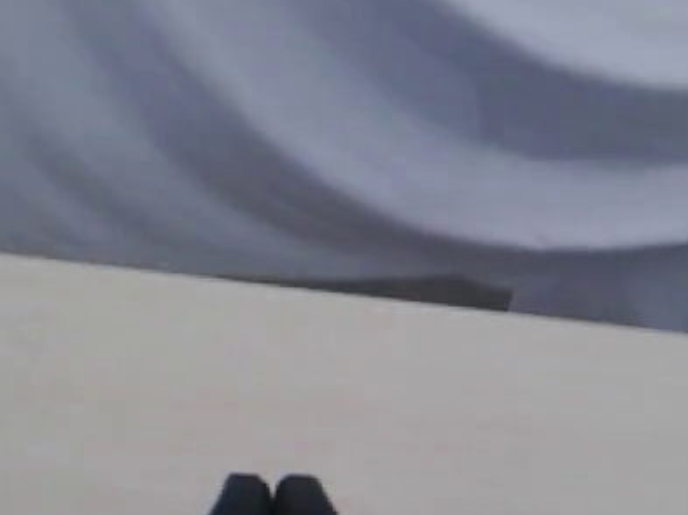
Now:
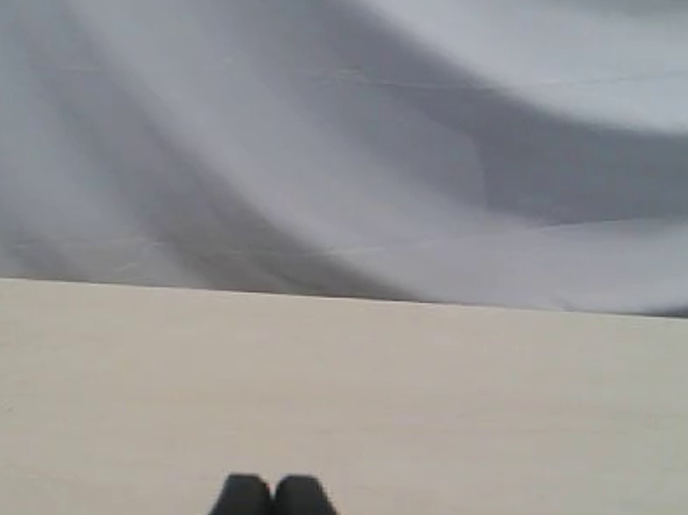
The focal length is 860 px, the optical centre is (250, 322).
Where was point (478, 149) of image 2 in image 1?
[477, 93]
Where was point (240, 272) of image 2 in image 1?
[245, 194]
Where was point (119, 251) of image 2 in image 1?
[133, 170]
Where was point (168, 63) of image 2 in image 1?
[185, 0]
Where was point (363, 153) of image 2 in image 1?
[367, 92]
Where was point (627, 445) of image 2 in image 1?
[537, 462]
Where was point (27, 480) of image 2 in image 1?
[66, 483]
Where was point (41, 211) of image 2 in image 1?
[60, 130]
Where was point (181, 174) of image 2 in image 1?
[193, 103]
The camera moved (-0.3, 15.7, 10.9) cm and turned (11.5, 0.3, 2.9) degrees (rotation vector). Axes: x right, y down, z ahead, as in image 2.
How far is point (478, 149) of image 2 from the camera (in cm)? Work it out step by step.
In image 1: (477, 93)
Lens distortion: small
With the camera's turn undone = (477, 93) rotated by (-11.5, -0.3, -2.9) degrees = (458, 260)
Shift in y = 260 - 149 = 111 px
Pixels from centre = 260 - 322 = -62 px
Depth = (focal length × move down - pixels from centre × move ahead) / shift = (860 × 15.7 - (-62) × 10.9) / 111 = (13502 - (-675.8)) / 111 = 14177.8 / 111 = 127.7 cm
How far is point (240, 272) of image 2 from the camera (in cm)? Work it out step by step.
In image 1: (245, 194)
Lens distortion: small
With the camera's turn undone = (245, 194) rotated by (-11.5, -0.3, -2.9) degrees = (238, 368)
Shift in y = 368 - 272 = 96 px
Pixels from centre = 368 - 322 = 46 px
Depth = (focal length × move down - pixels from centre × move ahead) / shift = (860 × 15.7 - 46 × 10.9) / 96 = (13502 - 501.4) / 96 = 13000.6 / 96 = 135.4 cm
